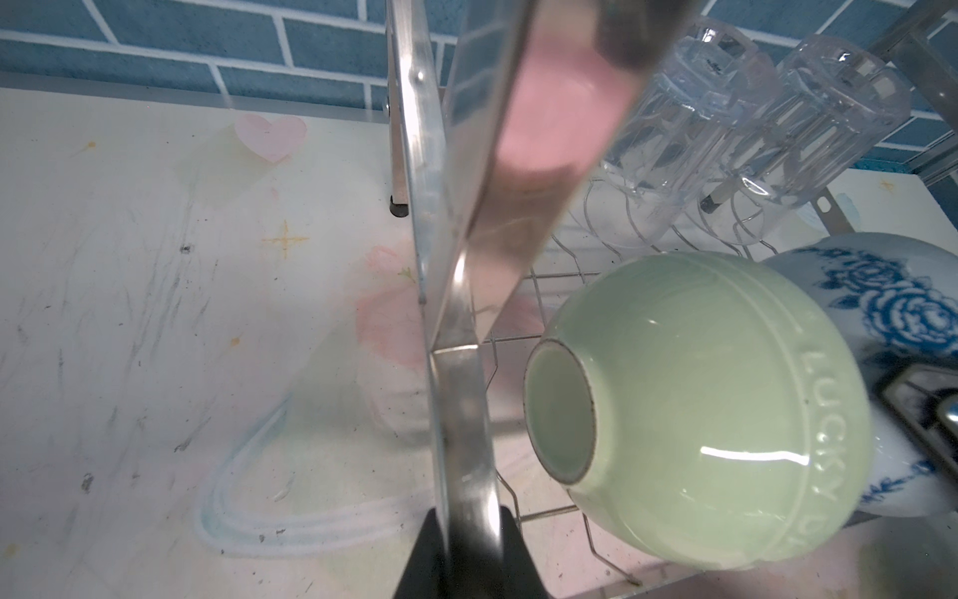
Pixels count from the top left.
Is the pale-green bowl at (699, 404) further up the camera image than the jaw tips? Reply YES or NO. YES
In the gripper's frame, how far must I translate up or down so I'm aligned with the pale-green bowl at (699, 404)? up by 0.029 meters
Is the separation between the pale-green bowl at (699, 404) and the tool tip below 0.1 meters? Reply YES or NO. YES
